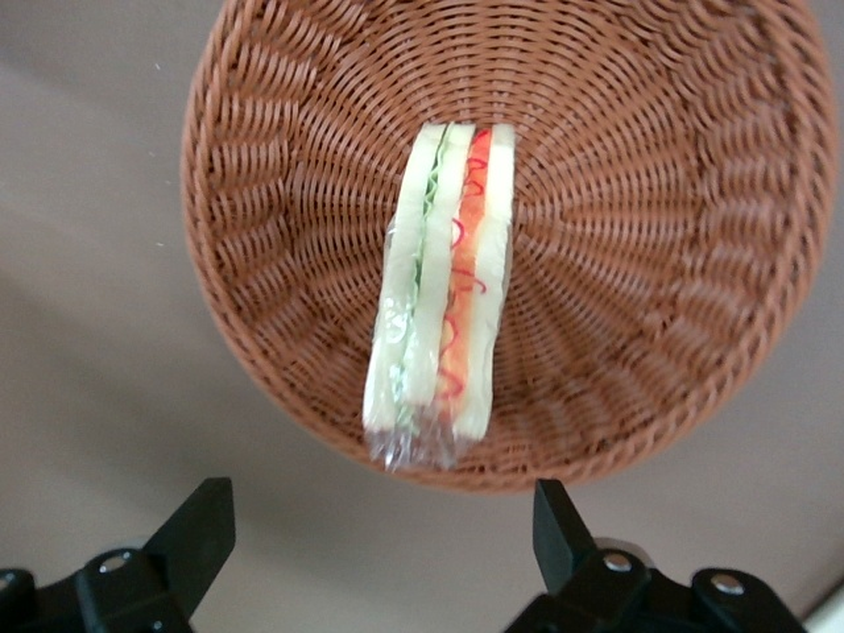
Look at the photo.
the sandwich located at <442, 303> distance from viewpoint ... 206 mm
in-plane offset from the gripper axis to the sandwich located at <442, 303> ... 19 mm to the right, 52 mm up
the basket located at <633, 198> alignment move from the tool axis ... 119 mm to the right, 98 mm up
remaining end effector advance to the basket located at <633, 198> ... 113 mm
